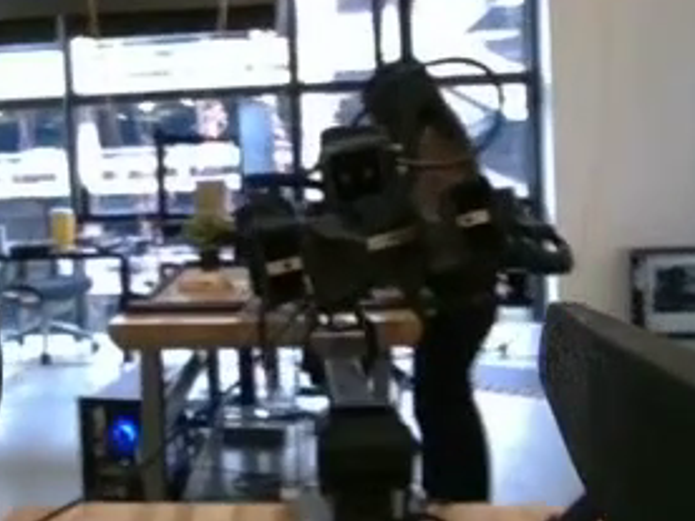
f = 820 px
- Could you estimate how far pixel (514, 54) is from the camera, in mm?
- It's roughly 5162 millimetres from the lens.
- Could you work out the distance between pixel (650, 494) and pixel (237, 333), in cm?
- roughly 198.7 centimetres
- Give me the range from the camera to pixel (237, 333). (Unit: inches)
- Roughly 80.7 inches.
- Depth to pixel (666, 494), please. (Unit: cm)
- Somewhere near 9.1 centimetres.
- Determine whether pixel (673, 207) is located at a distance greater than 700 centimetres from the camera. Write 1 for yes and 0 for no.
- 0
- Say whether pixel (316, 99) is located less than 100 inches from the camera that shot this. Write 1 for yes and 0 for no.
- 0
